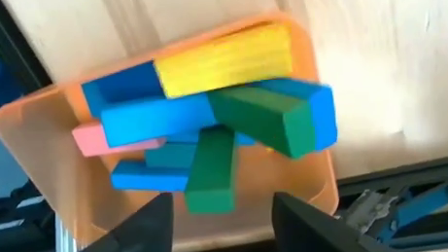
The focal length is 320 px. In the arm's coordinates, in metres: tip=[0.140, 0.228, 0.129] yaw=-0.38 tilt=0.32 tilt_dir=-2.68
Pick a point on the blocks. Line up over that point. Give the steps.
Blocks: at (208, 115)
Where the gripper would land: (243, 123)
Offset right in the picture ≈ -0.022 m
Offset up in the picture ≈ -0.011 m, after correcting for the viewing angle (in raw pixels, the point is above the landing spot)
Picture right, in the arm's axes = (cos(yaw), sin(yaw)) = (cos(-0.38), sin(-0.38)) = (0.929, -0.371)
Picture up, in the arm's axes = (-sin(yaw), cos(yaw)) = (0.371, 0.929)
Move = offset right × picture right + offset up × picture up = -0.022 × (0.929, -0.371) + (-0.011) × (0.371, 0.929) = (-0.025, -0.002) m
Goal = tip + move = (0.140, 0.228) + (-0.025, -0.002) = (0.115, 0.226) m
Length of the move = √((-0.025)² + (-0.002)²) = 0.025 m
Lined up to begin with (within 0.02 m)? 0.025 ≥ 0.02, so no
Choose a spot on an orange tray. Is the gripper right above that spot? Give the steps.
Orange tray: at (43, 173)
Where the gripper would land: (243, 123)
Offset right in the picture ≈ -0.131 m
Offset up in the picture ≈ -0.055 m
Picture right, in the arm's axes = (cos(yaw), sin(yaw)) = (cos(-0.38), sin(-0.38)) = (0.929, -0.371)
Picture up, in the arm's axes = (-sin(yaw), cos(yaw)) = (0.371, 0.929)
Move = offset right × picture right + offset up × picture up = -0.131 × (0.929, -0.371) + (-0.055) × (0.371, 0.929) = (-0.142, -0.002) m
Goal = tip + move = (0.140, 0.228) + (-0.142, -0.002) = (-0.002, 0.226) m
Length of the move = √((-0.142)² + (-0.002)²) = 0.142 m
Lined up (within 0.02 m)? 0.142 ≥ 0.02, so no
